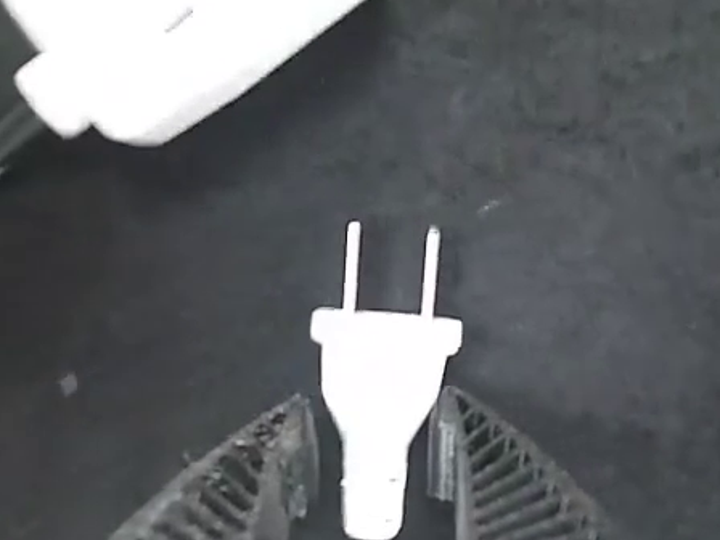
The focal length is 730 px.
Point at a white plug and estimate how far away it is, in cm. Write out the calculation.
Position in the image: (383, 359)
Opposite edges: (321, 359), (436, 397)
Size in pixels = sqrt((436 - 321)**2 + (397 - 359)**2) = 121 px
Real size ~ 1.9 cm
Distance = focal length * real size / size in pixels = 730 * 1.9 / 121 = 11.5 cm
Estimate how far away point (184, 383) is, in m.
0.129
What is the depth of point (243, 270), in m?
0.126
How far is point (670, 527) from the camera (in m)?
0.132
